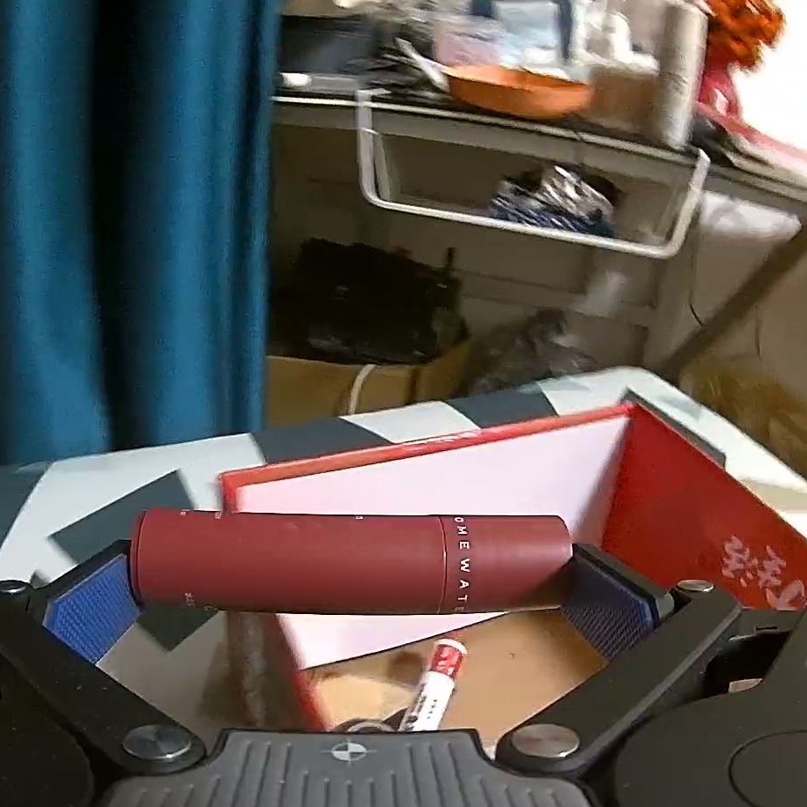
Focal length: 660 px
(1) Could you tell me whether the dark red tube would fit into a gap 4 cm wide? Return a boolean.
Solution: True
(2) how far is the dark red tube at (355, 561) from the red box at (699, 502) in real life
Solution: 23.5 cm
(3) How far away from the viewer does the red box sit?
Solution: 28.9 cm
